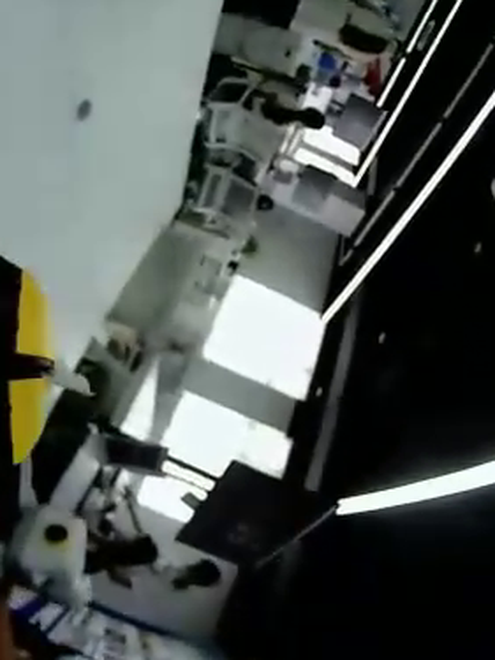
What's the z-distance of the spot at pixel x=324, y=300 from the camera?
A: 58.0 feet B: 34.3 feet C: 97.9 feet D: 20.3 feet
D
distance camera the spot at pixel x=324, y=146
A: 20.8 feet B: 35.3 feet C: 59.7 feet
A
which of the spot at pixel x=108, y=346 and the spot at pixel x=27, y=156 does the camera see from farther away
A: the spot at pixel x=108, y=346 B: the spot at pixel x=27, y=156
A
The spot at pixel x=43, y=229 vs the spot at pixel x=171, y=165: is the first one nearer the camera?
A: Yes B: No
A
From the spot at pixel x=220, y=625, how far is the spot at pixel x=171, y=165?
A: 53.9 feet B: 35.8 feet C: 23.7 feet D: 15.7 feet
D
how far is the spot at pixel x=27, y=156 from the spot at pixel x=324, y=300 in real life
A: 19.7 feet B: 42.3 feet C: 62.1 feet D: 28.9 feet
A
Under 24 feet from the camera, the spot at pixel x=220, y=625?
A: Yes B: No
A
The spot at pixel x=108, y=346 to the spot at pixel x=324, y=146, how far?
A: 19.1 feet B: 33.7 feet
A
